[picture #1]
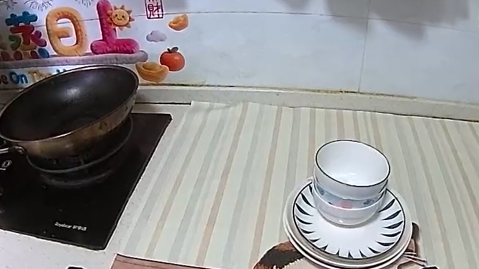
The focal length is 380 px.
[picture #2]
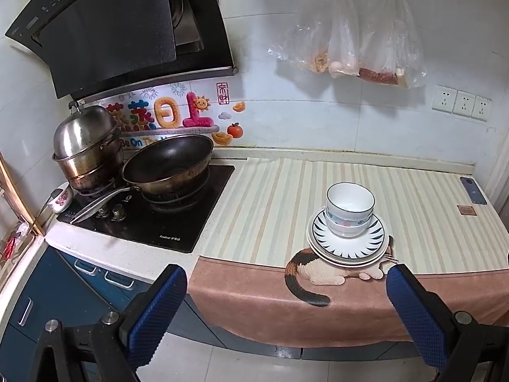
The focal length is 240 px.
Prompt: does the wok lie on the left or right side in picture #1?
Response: left

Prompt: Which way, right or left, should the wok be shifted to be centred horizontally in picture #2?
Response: right

